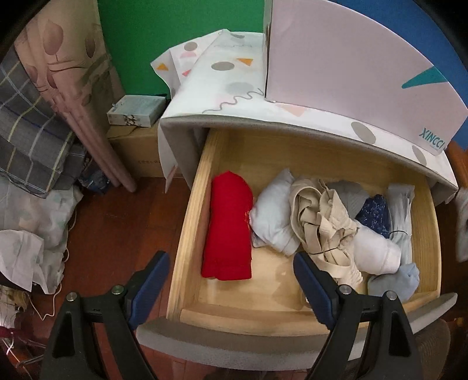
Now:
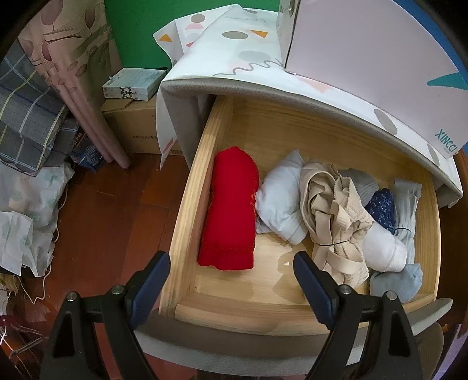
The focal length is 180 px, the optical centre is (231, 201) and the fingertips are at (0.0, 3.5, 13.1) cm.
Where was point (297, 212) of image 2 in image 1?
[289, 225]
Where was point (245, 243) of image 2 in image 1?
[242, 256]
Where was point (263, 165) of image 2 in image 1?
[258, 184]
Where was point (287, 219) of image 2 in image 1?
[280, 232]
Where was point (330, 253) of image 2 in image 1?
[320, 261]
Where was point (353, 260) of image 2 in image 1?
[342, 266]
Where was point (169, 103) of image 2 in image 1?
[168, 136]
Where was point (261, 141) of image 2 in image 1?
[255, 162]
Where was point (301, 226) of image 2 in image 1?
[293, 238]
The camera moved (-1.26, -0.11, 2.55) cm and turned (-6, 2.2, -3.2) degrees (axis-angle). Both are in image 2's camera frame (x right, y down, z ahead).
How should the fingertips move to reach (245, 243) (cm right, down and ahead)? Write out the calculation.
Match in image 1: (242, 256)
Lens distortion: small
With the camera's turn undone = (242, 256) rotated by (6, -2.2, 3.2) degrees = (232, 236)
Parallax in x = 232 − 245 = -13 px
Pixels from centre = 232 − 231 = 1 px
Depth = (focal length × move right − pixels from centre × move ahead) / parallax = (180 × (-1.26) − 1 × 2.55) / (-13) = (-226.8 − 2.55) / (-13) = -229.35 / (-13) = 17.6 cm
Right of the camera ≈ 1.4 cm
Down from the camera ≈ 4.3 cm
Offset = (right, down, depth) − fingertips = (1.4, 4.3, 17.6) − (0.0, 3.5, 13.1) = (1.4, 0.8, 4.5) cm
If I closed now, would that point be between the fingertips? no
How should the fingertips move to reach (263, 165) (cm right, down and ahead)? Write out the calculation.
Match in image 1: (258, 184)
Lens distortion: too large to triangulate
Depth by eye ≈ 25.4 cm
Right of the camera = (x − centre x) × depth / focal length = (263 − 231) × 25.4 / 180 = 4.5 cm
Down from the camera = (y − centre y) × depth / focal length = (165 − 201) × 25.4 / 180 = -5.1 cm
Offset = (right, down, depth) − fingertips = (4.5, -5.1, 25.4) − (0.0, 3.5, 13.1) = (4.5, -8.6, 12.3) cm
If I closed now, would that point be between the fingertips? no
